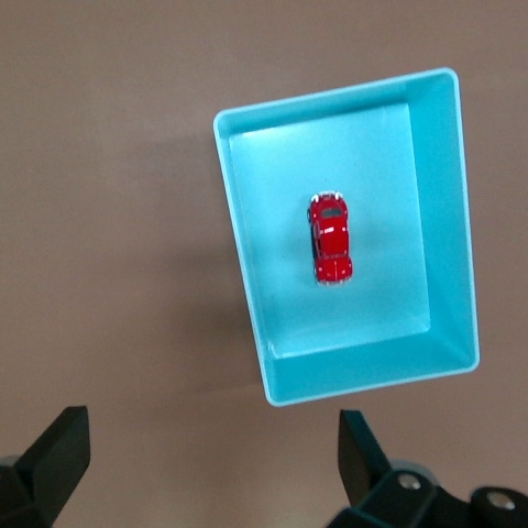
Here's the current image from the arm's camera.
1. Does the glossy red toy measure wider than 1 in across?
Yes.
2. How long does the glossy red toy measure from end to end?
4 in.
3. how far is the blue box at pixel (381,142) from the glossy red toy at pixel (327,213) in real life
4 in.
